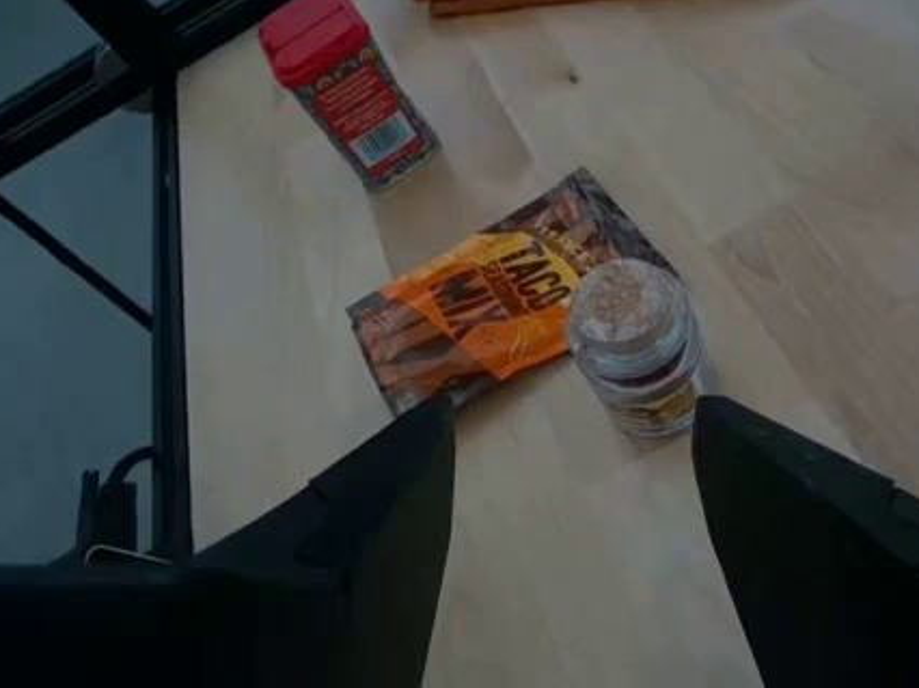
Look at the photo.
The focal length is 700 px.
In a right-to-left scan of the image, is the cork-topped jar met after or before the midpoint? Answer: before
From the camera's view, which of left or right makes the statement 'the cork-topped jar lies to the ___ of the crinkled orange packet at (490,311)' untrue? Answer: left
